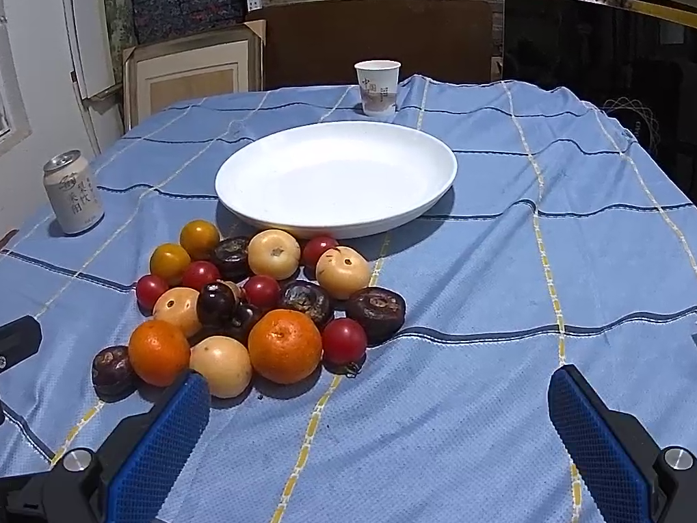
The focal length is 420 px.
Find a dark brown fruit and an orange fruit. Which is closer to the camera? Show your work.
Dark brown fruit: at (377, 309), depth ≈ 28.8 cm
Orange fruit: at (285, 340), depth ≈ 24.4 cm
Compare the depths: 24.4 < 28.8
Answer: orange fruit
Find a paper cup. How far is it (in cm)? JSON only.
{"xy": [377, 77], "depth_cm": 61.8}
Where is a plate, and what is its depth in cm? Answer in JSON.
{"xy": [343, 179], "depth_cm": 47.0}
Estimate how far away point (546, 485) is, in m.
0.188
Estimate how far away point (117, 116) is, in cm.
149.7
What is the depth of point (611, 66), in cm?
121.1
